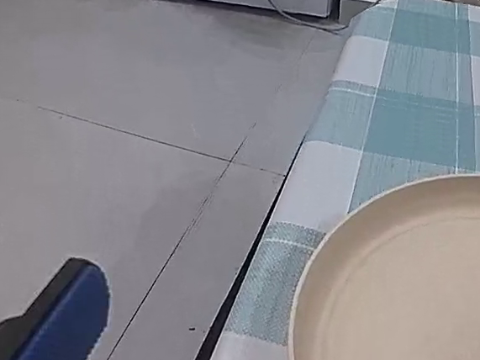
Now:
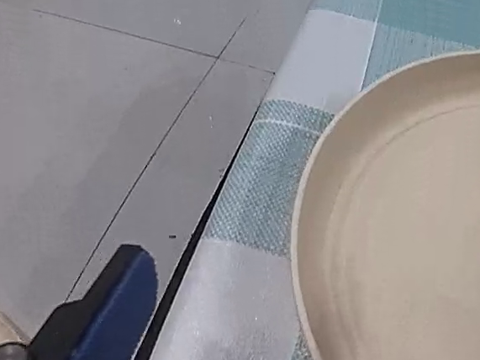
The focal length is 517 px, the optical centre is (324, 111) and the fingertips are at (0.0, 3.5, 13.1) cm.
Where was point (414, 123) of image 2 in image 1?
[393, 236]
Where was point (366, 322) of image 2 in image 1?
out of view
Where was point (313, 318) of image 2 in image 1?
out of view
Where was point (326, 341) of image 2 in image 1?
out of view
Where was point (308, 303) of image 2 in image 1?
out of view
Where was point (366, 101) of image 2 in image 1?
[351, 222]
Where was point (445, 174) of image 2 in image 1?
[416, 278]
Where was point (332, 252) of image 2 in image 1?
[322, 342]
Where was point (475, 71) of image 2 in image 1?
[445, 191]
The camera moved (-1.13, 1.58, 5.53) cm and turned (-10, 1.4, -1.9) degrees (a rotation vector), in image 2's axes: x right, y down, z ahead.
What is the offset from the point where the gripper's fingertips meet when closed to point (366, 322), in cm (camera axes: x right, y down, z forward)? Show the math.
Same point in image 1: out of view, so can't triangulate
Estimated depth ≈ 15.9 cm
Right of the camera ≈ 1.4 cm
Down from the camera ≈ 6.9 cm
From the fingertips = (right, down, depth) - fingertips = (1.4, 6.9, 15.9) - (0.0, 3.5, 13.1) = (1.4, 3.4, 2.8) cm
Between the fingers? no
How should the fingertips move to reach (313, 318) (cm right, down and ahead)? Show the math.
Same point in image 1: out of view, so can't triangulate
Estimated depth ≈ 14.1 cm
Right of the camera ≈ -0.3 cm
Down from the camera ≈ 6.0 cm
From the fingertips = (right, down, depth) - fingertips = (-0.3, 6.0, 14.1) - (0.0, 3.5, 13.1) = (-0.3, 2.5, 1.0) cm
Between the fingers? no
